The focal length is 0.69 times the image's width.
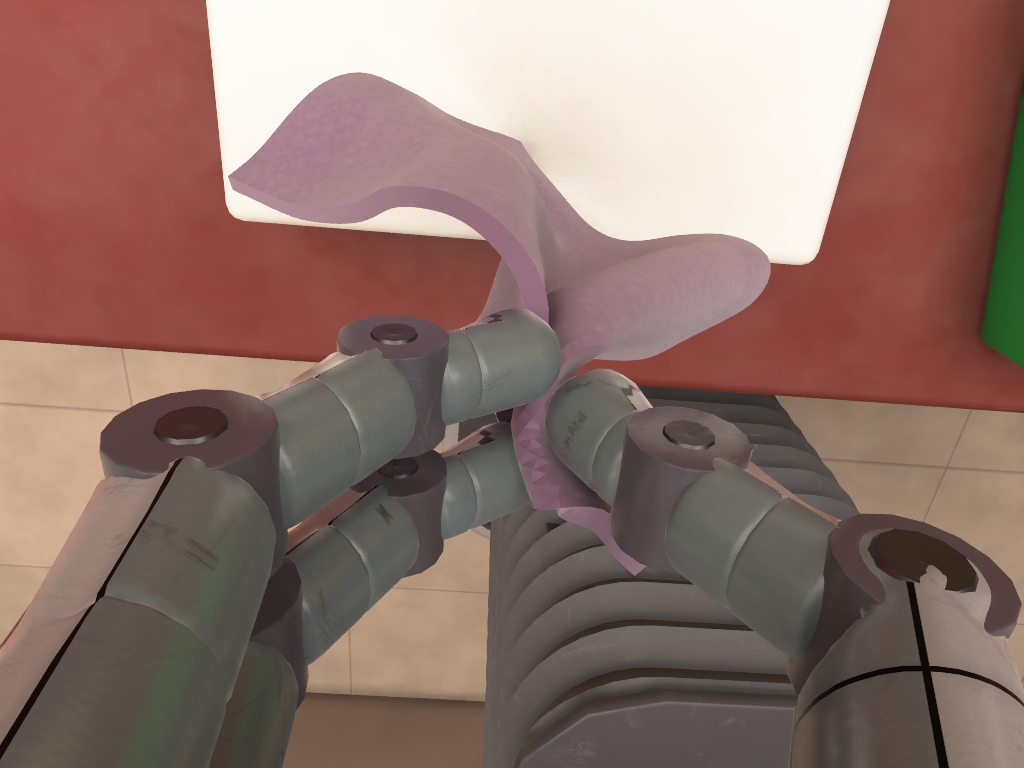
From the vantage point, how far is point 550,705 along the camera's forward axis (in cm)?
40.6

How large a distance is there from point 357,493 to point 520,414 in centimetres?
3.1

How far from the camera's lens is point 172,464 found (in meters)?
0.069

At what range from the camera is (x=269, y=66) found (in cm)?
27.6

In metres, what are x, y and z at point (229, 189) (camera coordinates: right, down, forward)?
(-0.118, -0.081, 0.298)

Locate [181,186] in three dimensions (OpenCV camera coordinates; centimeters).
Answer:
(-17.8, -10.6, 38.4)

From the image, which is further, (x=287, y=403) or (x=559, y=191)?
(x=559, y=191)

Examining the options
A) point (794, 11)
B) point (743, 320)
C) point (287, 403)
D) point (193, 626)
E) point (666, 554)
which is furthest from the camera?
point (743, 320)

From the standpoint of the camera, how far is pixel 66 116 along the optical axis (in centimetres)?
36.8

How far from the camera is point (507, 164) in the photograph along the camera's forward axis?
0.158 meters

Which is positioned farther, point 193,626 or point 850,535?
point 850,535

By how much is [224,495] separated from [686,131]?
265 mm

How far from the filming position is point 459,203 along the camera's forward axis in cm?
13.4

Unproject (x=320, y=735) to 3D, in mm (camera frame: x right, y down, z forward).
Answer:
(-411, 755, 1532)

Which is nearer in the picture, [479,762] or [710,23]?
[710,23]

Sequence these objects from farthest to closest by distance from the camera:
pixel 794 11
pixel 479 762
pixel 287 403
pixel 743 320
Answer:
pixel 479 762 → pixel 743 320 → pixel 794 11 → pixel 287 403

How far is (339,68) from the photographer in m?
0.276

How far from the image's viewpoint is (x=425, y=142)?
16.7 cm

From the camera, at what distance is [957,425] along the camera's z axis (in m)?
1.315

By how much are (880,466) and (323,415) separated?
1.470 meters

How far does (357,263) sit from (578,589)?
0.248 meters

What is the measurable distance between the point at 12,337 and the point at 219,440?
0.443 metres

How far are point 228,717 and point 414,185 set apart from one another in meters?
0.099
